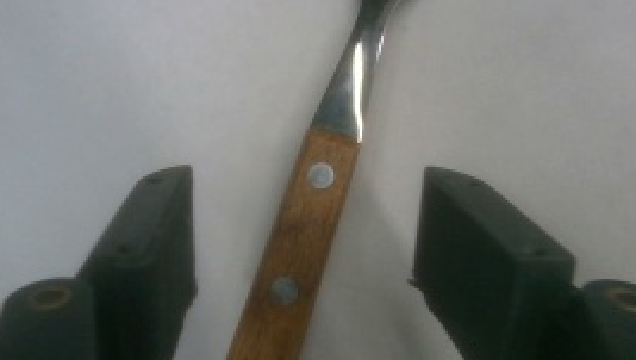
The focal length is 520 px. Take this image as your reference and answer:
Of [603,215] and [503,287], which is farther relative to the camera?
[603,215]

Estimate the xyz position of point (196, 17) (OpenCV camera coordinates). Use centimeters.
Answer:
(-3.4, -4.5, 14.0)

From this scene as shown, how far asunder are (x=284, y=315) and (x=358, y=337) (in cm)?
2.0

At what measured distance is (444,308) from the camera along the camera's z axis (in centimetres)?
9.1

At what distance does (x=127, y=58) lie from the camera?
0.451 feet

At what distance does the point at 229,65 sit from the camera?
137 mm

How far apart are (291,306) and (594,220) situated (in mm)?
75

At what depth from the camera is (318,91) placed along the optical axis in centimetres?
13.6

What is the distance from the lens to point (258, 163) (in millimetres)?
132

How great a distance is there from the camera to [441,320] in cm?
9.2

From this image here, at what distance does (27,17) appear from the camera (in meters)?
0.140

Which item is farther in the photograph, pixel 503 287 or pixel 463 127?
pixel 463 127

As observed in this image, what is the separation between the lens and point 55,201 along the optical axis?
0.425 feet

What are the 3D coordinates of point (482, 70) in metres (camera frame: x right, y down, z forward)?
(0.041, -0.028, 0.137)

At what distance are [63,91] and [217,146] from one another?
4.7 centimetres

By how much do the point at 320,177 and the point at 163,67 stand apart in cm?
5.4

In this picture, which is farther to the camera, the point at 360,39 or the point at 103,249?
the point at 360,39

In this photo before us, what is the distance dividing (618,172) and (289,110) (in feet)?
0.265

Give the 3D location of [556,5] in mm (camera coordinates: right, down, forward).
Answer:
(61, -45, 141)

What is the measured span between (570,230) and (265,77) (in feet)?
0.273

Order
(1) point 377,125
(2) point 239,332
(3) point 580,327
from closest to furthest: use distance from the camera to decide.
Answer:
(3) point 580,327
(2) point 239,332
(1) point 377,125

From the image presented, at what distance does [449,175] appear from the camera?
0.319ft

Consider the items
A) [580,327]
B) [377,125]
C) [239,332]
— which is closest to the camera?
[580,327]
